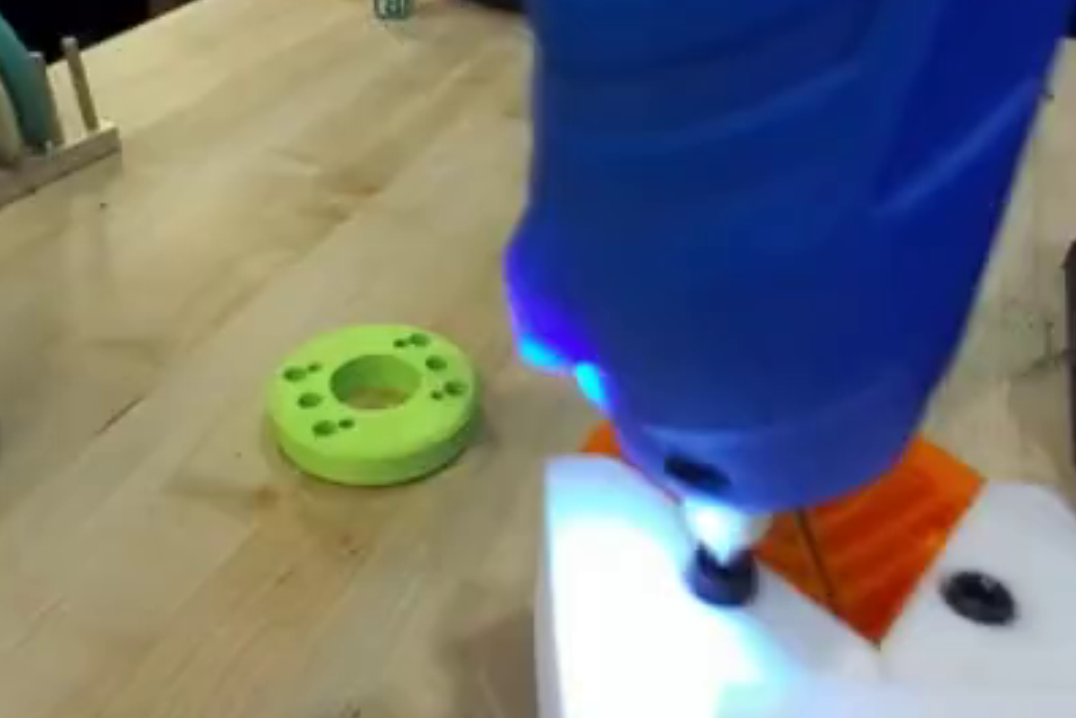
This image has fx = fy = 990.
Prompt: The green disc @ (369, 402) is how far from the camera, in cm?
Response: 42.9

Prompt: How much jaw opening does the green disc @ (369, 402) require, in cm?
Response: 8.4

